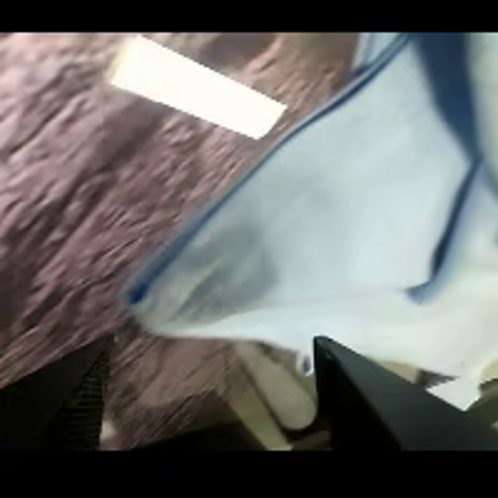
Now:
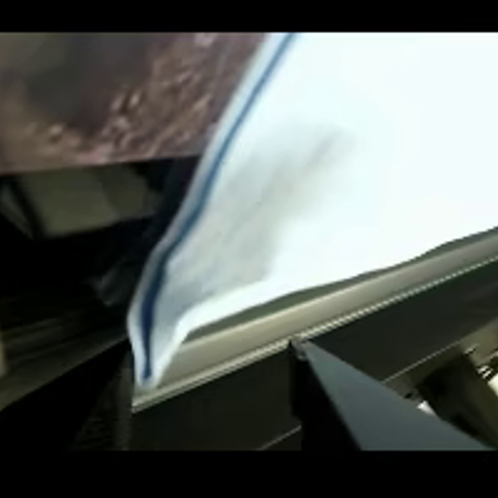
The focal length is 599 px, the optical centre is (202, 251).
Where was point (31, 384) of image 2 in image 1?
on the gripper
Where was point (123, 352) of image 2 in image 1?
on the gripper
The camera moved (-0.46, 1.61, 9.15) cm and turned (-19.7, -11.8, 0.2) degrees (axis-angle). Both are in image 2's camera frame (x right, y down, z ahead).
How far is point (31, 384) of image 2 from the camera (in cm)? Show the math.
In image 1: it moves with the camera, so can't triangulate
Depth ≈ 14.4 cm
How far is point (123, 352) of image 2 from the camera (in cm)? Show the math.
In image 1: it moves with the camera, so can't triangulate
Depth ≈ 14.4 cm
